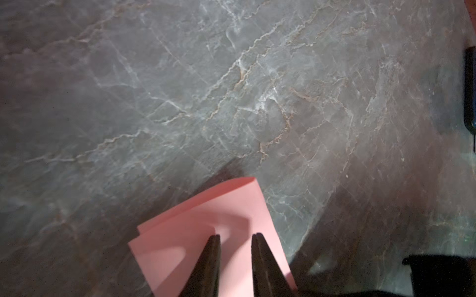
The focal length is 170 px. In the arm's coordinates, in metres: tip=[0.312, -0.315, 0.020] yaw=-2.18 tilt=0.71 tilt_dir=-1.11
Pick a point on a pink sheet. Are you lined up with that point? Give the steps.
Pink sheet: pixel (228, 211)
Where the gripper would land if lowered straight down: (235, 240)
Error right in the image ≈ -0.005 m
Error up in the image ≈ 0.016 m
Image right, in the arm's axes = (cos(yaw), sin(yaw)) = (cos(-2.18), sin(-2.18)) = (-0.572, -0.820)
Image up, in the arm's axes = (-sin(yaw), cos(yaw)) = (0.820, -0.572)
Move = error right * image right + error up * image up = -0.005 * (-0.572, -0.820) + 0.016 * (0.820, -0.572) = (0.016, -0.005) m
New position = tip + move = (0.312, -0.315) + (0.016, -0.005) = (0.328, -0.320) m
Distance to move = sqrt(0.016^2 + (-0.005)^2) = 0.017 m
Lined up (within 0.02 m)? 0.017 < 0.02, so yes
